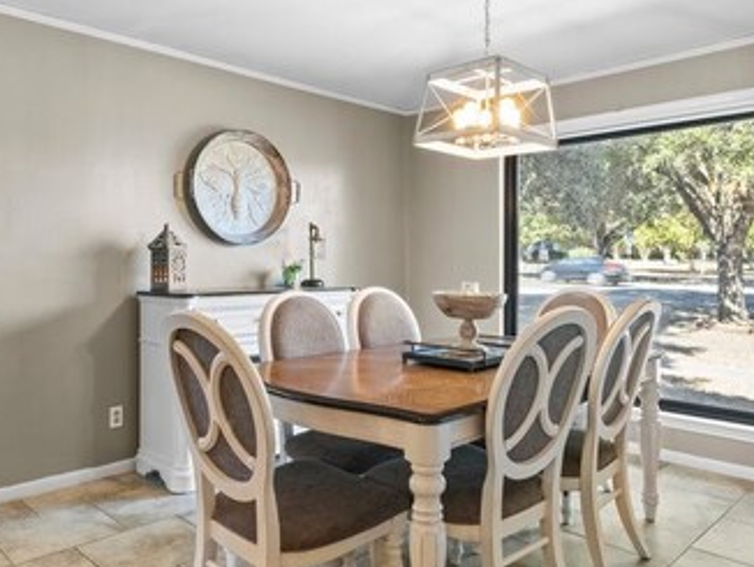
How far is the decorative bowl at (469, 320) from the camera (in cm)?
243.4
